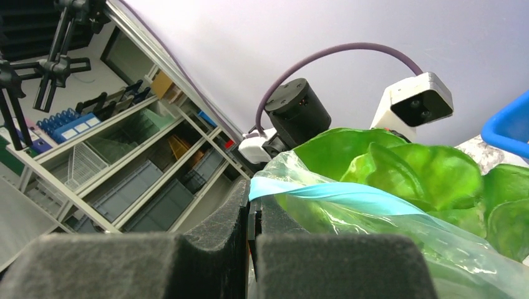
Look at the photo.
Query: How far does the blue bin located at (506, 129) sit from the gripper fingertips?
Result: approx 43.1 centimeters
